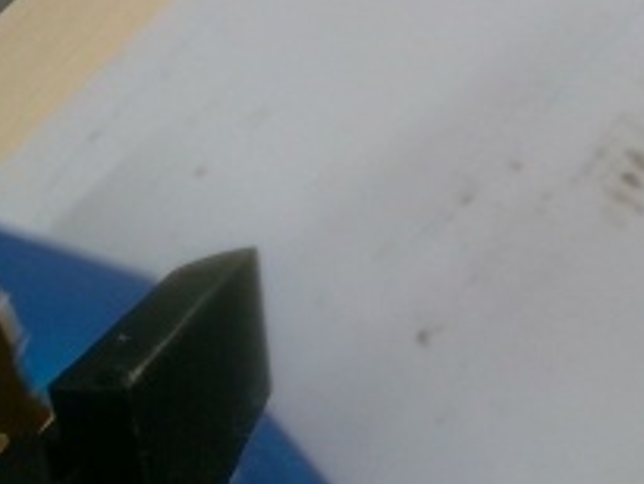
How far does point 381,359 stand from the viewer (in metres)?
0.349

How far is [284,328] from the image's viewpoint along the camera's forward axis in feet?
1.203

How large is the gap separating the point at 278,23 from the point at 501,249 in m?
0.182

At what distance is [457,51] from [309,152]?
3.85 inches

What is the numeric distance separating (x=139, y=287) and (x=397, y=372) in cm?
13.2

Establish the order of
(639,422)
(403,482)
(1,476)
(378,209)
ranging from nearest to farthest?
(1,476) → (639,422) → (403,482) → (378,209)

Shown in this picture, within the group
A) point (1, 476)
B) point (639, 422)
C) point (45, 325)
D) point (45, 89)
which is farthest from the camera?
point (45, 89)

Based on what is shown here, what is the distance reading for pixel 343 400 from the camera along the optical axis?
351mm

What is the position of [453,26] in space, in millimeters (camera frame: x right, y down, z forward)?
(74, -119, 374)

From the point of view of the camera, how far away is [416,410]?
34.0 cm

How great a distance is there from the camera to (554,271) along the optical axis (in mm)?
334

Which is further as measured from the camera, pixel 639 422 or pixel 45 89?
pixel 45 89

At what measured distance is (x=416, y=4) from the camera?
0.382 metres

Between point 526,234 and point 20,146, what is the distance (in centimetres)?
29.4

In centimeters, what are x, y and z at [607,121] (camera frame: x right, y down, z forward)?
(15.0, -6.4, 34.1)

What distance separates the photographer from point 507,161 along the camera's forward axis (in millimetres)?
351

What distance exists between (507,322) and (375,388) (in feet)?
0.247

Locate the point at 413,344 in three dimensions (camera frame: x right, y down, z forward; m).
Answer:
(0.047, 0.052, 0.346)

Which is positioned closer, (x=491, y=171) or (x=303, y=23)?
(x=491, y=171)

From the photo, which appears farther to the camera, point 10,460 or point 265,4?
point 265,4

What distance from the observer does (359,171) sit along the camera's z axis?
1.221 feet

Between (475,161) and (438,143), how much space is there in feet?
0.075

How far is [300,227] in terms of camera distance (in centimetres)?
37.5
